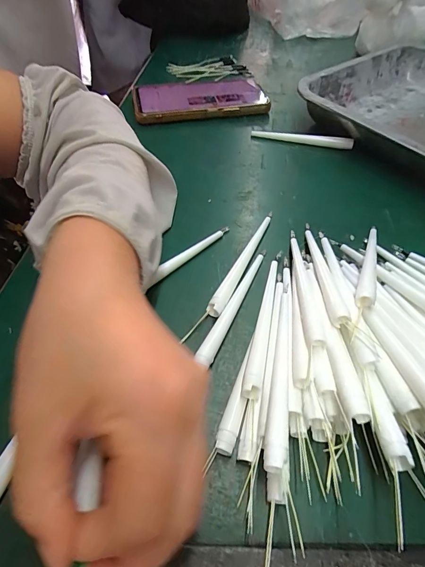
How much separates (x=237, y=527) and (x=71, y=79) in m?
0.325

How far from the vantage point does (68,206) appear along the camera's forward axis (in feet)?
0.574

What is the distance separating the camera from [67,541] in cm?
11.7

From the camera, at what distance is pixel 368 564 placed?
0.496 feet

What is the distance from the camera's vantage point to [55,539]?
4.59 inches

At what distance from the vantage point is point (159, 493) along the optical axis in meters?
0.109

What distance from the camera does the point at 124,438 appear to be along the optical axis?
108 millimetres

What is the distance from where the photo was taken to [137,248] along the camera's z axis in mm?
188

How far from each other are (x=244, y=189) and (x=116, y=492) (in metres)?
0.284

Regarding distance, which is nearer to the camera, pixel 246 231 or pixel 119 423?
pixel 119 423

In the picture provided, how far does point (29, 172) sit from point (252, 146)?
0.763 feet

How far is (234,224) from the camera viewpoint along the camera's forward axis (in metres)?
0.303

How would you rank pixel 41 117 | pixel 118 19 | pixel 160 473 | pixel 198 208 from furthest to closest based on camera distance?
pixel 118 19, pixel 198 208, pixel 41 117, pixel 160 473

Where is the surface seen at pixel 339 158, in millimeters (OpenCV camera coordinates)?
(144, -142, 382)

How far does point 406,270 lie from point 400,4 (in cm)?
47.0

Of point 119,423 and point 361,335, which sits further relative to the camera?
point 361,335

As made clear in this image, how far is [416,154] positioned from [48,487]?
367mm

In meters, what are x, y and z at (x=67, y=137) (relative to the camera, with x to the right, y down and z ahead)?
(-0.103, -0.103, 0.239)

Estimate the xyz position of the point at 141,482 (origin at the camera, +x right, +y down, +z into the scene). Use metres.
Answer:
(-0.023, 0.063, 0.107)

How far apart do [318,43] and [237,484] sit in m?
0.688

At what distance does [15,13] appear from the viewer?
1.615ft

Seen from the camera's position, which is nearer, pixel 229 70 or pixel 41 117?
pixel 41 117

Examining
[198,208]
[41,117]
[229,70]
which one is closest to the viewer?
[41,117]
